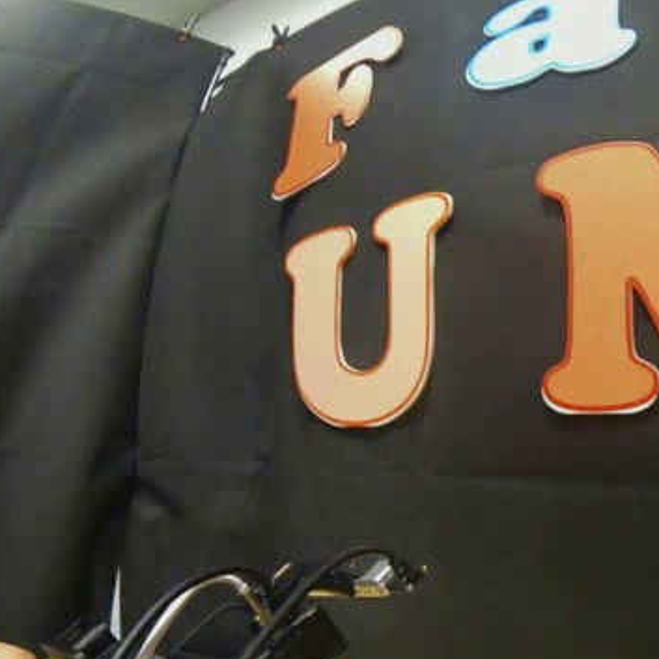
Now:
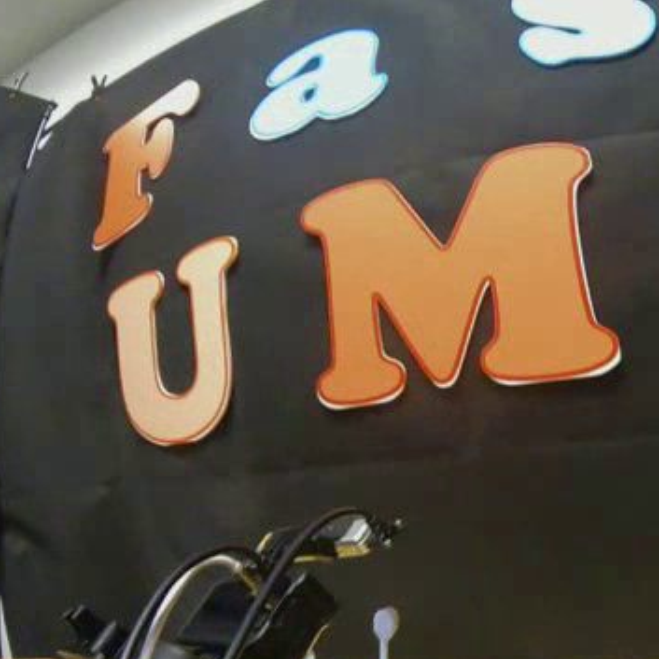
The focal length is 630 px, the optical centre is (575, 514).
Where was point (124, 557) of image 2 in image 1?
[270, 543]
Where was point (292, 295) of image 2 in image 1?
[520, 269]
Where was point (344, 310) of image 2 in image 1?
[588, 294]
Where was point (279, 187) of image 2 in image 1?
[505, 143]
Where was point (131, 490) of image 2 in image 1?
[289, 471]
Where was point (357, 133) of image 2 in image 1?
[603, 91]
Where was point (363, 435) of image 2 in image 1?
[591, 449]
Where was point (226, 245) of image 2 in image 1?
[438, 202]
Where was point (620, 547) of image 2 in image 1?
out of view
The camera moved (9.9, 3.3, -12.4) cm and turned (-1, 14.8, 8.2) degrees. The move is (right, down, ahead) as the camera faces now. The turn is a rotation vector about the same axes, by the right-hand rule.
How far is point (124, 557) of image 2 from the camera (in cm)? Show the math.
Same point in image 1: (270, 543)
Lens distortion: too large to triangulate
Depth by eye ~ 80.2 cm
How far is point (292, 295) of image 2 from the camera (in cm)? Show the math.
Same point in image 1: (520, 269)
Lens distortion: too large to triangulate
Depth by eye ~ 64.5 cm
